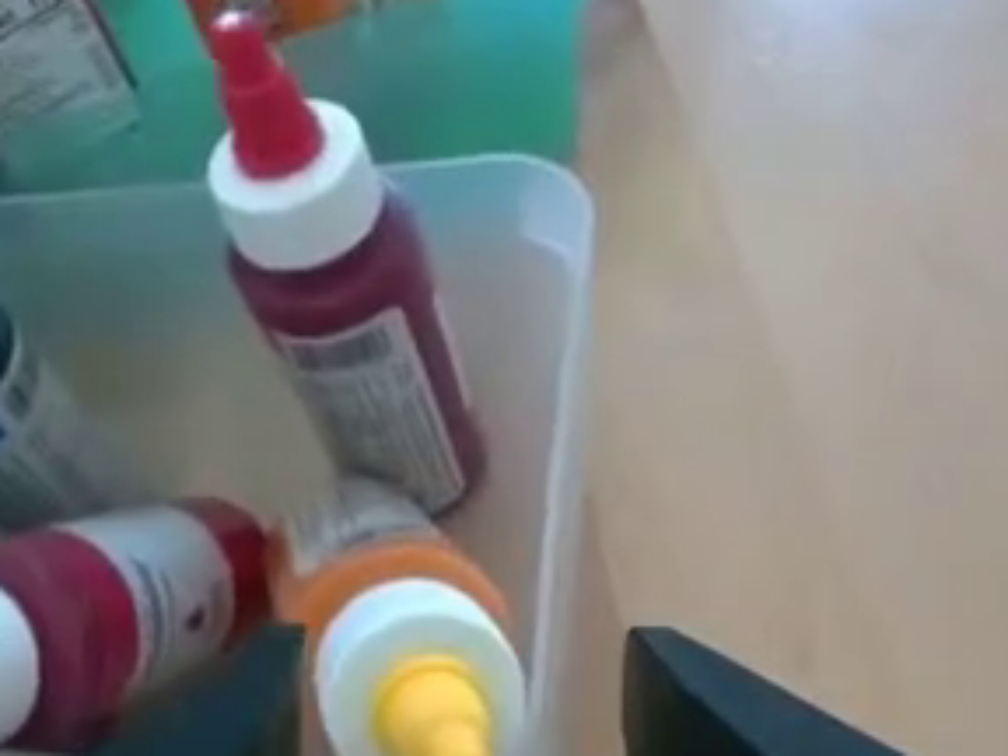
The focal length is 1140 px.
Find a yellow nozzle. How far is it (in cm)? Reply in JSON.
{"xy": [435, 722], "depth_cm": 13.3}
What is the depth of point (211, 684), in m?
0.090
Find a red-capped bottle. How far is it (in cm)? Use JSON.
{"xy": [327, 243], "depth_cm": 18.7}
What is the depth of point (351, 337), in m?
0.199
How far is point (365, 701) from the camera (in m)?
0.143
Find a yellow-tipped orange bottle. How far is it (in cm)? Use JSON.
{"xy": [397, 603], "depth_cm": 15.1}
